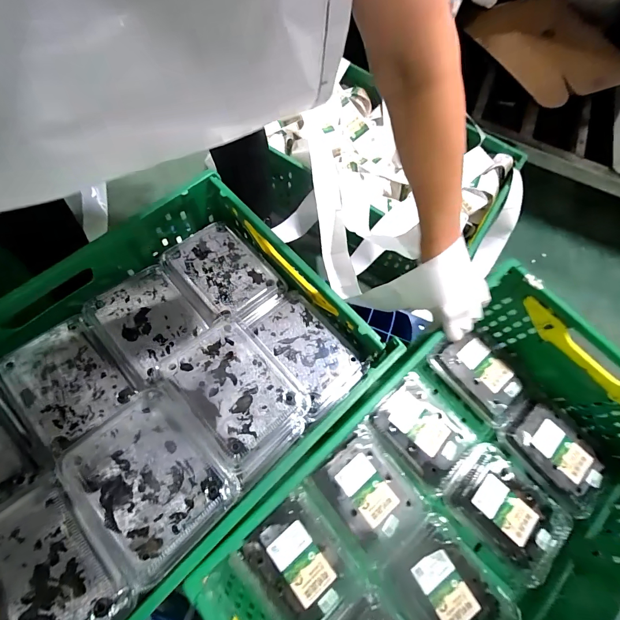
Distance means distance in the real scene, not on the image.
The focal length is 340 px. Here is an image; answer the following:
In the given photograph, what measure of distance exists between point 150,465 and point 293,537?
0.237 m

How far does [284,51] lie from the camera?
0.541ft

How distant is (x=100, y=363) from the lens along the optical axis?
1.479 ft

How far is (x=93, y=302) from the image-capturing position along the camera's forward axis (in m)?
0.472

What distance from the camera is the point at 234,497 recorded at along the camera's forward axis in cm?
37.3

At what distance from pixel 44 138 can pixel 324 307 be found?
1.277 ft

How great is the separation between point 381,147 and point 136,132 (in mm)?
816

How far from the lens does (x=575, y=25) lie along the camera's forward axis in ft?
3.199

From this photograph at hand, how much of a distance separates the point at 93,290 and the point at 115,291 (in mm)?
80

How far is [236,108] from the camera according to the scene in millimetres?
186

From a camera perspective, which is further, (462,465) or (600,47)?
(600,47)

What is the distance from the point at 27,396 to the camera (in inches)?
16.61

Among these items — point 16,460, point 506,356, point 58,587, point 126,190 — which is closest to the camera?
point 58,587

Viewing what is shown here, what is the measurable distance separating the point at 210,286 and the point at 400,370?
29.4 centimetres

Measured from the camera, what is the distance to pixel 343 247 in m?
0.712

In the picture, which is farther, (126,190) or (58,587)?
(126,190)

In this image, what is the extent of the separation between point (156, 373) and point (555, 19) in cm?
131.1

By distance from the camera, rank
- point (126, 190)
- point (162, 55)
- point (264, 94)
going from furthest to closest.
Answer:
point (126, 190), point (264, 94), point (162, 55)

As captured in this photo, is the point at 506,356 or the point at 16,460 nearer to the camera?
the point at 16,460

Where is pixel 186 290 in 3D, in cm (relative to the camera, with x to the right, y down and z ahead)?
(-18.5, -3.0, 50.7)

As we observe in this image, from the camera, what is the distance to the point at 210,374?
0.413m

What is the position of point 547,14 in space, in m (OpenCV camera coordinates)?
(0.640, -0.796, 0.916)

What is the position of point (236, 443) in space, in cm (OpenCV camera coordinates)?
(-8.2, 15.0, 38.0)
